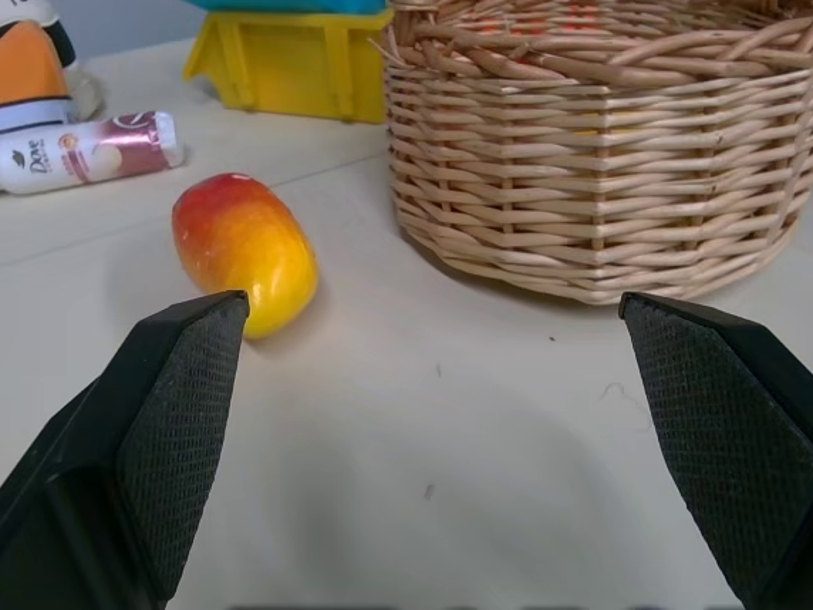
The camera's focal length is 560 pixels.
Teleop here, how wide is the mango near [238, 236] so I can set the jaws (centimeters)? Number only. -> 4.8
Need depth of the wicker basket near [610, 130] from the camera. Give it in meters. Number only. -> 0.195
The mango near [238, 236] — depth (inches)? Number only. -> 8.8
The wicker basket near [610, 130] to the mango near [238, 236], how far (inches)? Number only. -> 5.7
